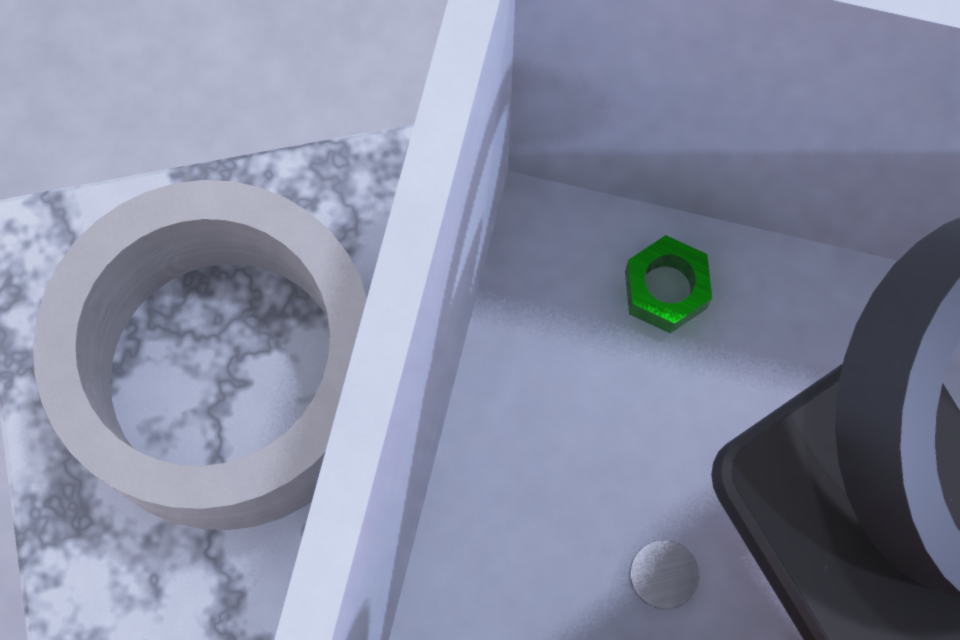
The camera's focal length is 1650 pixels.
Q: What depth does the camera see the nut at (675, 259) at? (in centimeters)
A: 53.5
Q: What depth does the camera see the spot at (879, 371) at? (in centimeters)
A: 36.1
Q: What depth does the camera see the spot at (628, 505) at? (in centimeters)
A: 52.4
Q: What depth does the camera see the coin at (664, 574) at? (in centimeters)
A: 51.7
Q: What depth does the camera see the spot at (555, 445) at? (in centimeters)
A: 52.9
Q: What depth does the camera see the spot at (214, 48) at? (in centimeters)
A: 145.0
